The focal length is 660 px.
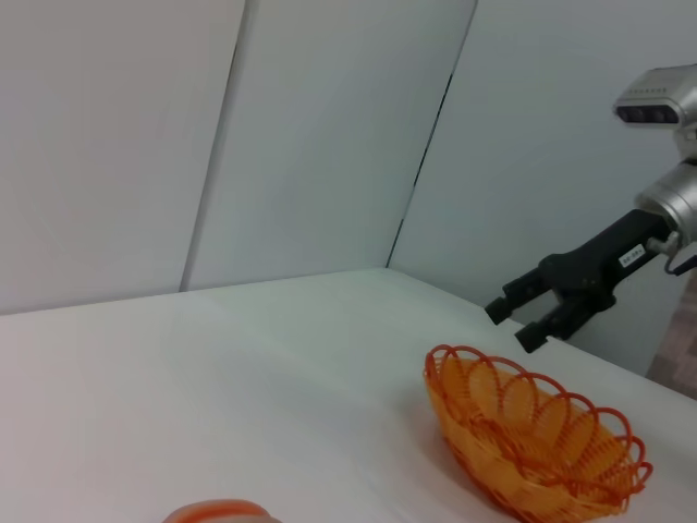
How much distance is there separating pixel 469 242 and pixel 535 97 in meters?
0.21

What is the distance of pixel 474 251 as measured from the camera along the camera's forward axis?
35.96 inches

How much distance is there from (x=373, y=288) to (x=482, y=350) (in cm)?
17.5

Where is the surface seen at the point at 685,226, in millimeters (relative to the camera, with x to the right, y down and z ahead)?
(231, -26, 450)

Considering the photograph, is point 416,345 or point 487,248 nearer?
point 416,345

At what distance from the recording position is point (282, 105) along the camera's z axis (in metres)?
0.63

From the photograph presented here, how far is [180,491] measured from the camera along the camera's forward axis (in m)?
0.34

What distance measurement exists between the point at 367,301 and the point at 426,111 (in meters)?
0.29

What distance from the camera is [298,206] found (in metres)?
0.72

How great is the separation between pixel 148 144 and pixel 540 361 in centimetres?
47.1

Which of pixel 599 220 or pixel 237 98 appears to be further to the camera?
pixel 599 220

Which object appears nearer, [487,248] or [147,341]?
[147,341]

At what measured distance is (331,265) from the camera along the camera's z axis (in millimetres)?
829

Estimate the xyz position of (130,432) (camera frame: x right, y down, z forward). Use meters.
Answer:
(-0.117, 0.093, 0.372)

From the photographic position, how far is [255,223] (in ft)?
2.17

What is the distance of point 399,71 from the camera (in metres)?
0.79

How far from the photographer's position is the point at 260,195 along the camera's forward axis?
65.1 cm
